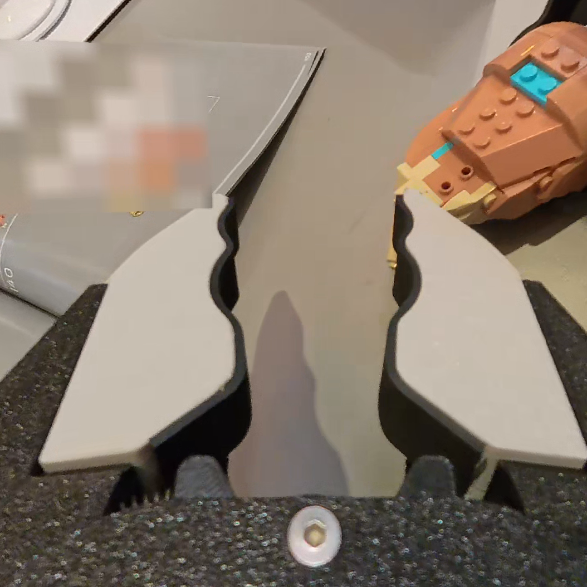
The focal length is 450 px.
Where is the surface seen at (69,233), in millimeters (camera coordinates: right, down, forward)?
(-103, -30, 212)

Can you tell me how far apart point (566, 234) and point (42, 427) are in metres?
0.164

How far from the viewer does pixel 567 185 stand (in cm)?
13.6

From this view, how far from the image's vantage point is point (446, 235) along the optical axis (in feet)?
0.338

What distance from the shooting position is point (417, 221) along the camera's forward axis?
0.108 metres

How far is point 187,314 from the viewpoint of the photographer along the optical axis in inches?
3.43

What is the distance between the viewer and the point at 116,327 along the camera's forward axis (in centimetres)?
8.5

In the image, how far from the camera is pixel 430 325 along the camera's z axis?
0.269 ft

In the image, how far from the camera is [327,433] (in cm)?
16.8

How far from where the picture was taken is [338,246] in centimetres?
18.8

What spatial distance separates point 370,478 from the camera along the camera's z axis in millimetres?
159

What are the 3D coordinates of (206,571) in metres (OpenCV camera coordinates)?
(-0.009, 0.028, 0.052)

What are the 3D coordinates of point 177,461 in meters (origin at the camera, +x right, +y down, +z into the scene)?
(-0.017, 0.024, 0.071)
